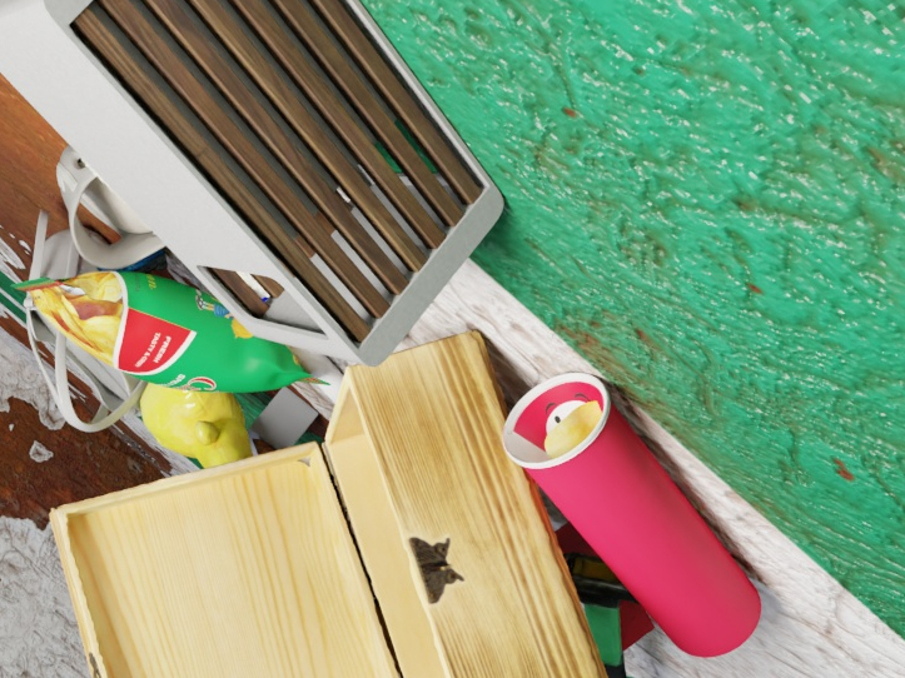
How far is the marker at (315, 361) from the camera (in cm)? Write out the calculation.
Edge pixels: (275, 297), (338, 393)
Real size parallel to the image plane: about 10.2 cm
Size in pixels = sqrt((338 - 275)^2 + (393 - 297)^2) = 115 px
Focal length: about 1150 px
Depth = focal length * real size / size in pixels = 1150 * 10.2 / 115 = 102.0 cm
